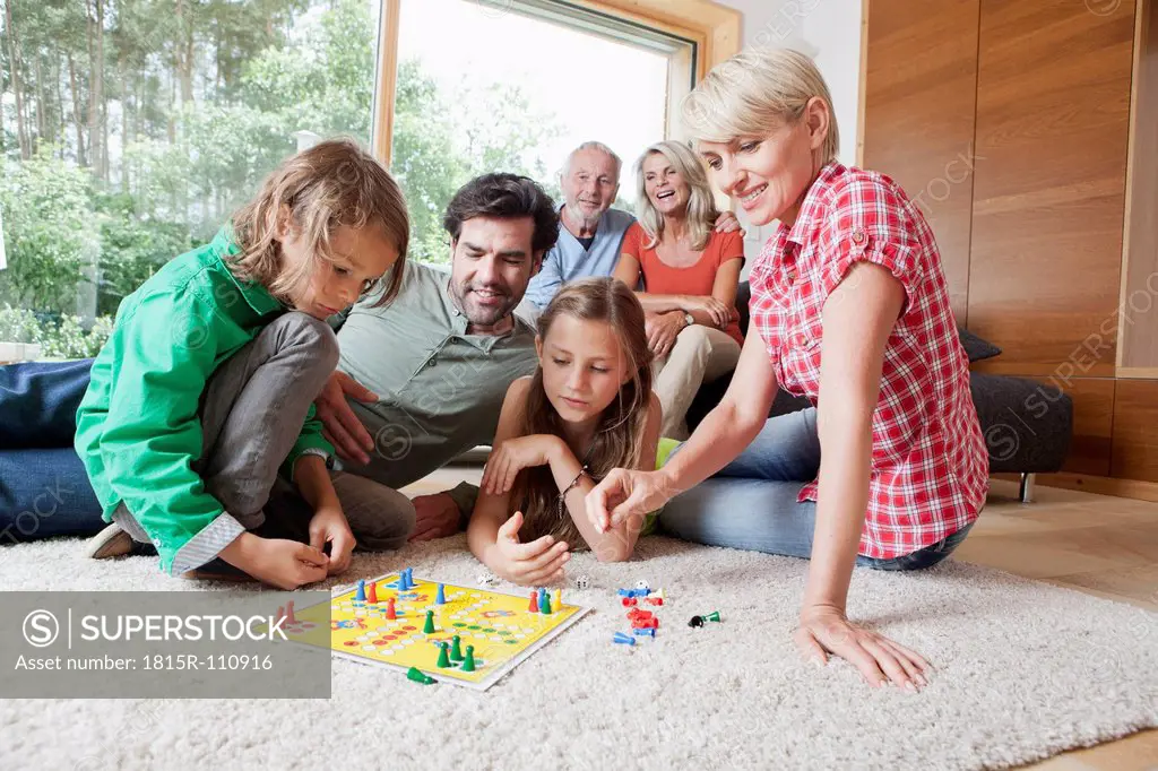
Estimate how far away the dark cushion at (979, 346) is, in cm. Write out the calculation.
Edges: (957, 329), (1000, 353)
Physical span ~ 16.7 cm
Apparent span = sqrt((1000 - 957)**2 + (353 - 329)**2) = 49 px
Focal length ~ 790 px
Depth = focal length * physical span / apparent span = 790 * 16.7 / 49 = 269.2 cm
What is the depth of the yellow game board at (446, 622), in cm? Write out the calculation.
Edges: (333, 591), (576, 622)
Physical span ~ 28.2 cm
Apparent span = sqrt((576 - 333)**2 + (622 - 591)**2) = 245 px
Depth = focal length * physical span / apparent span = 790 * 28.2 / 245 = 90.9 cm
